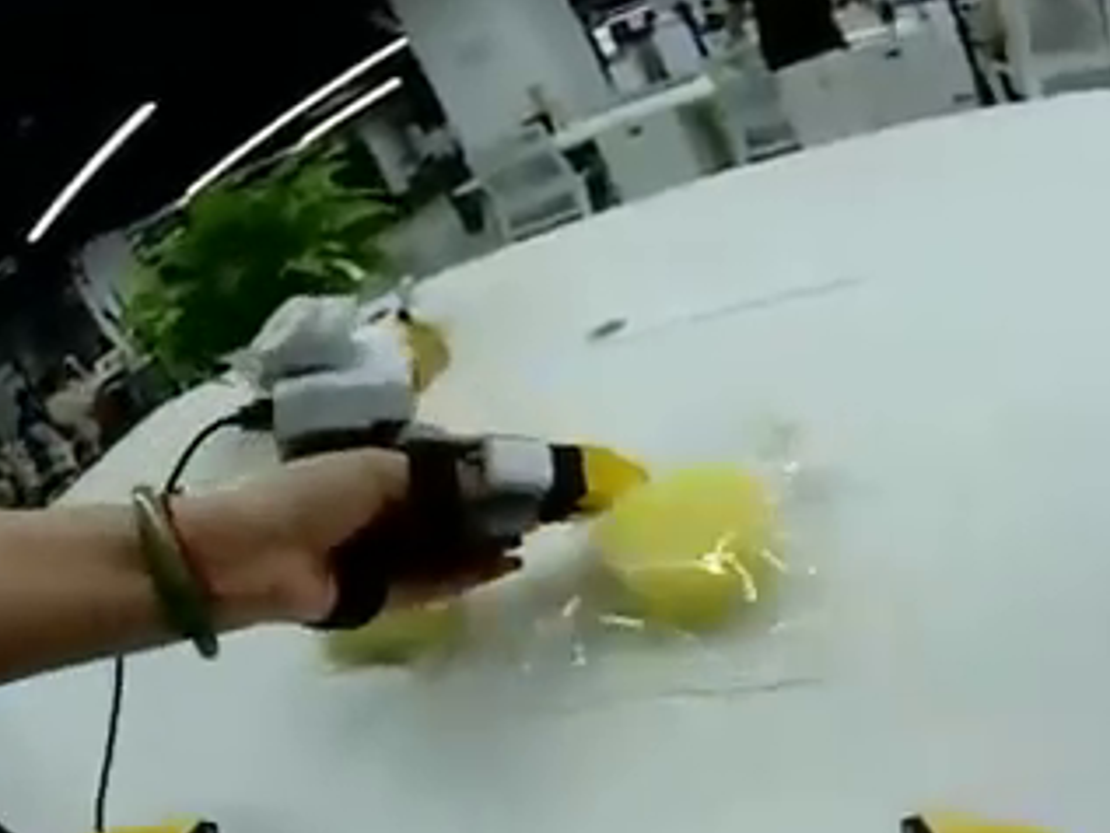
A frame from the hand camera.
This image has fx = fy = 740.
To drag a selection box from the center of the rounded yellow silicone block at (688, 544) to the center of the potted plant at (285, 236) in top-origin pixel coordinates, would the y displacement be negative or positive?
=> negative
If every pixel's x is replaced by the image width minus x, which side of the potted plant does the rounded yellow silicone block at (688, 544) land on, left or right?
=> left
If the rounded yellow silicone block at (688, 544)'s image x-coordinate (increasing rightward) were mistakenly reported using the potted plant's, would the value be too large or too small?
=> too small
